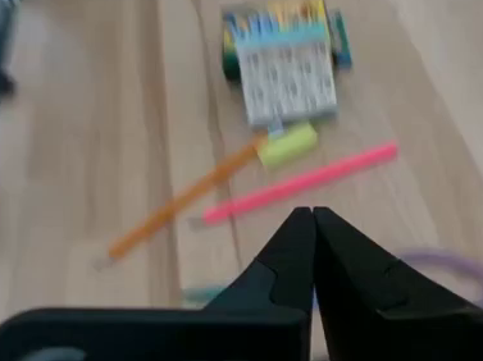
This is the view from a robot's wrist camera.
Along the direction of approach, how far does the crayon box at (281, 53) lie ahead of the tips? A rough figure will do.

26cm more.

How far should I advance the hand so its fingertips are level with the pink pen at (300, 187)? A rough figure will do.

Looks like 20cm.

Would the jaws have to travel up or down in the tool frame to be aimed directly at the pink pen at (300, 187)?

It's down.

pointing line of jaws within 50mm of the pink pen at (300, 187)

no

